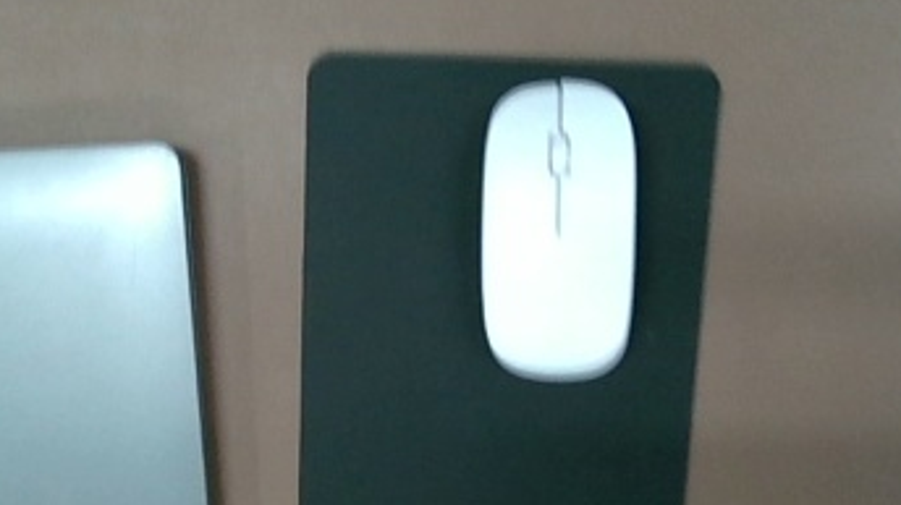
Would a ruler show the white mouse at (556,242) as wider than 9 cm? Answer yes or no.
No.
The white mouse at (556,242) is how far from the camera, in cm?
About 39.0 cm.
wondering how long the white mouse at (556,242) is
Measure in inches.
About 4.6 in.
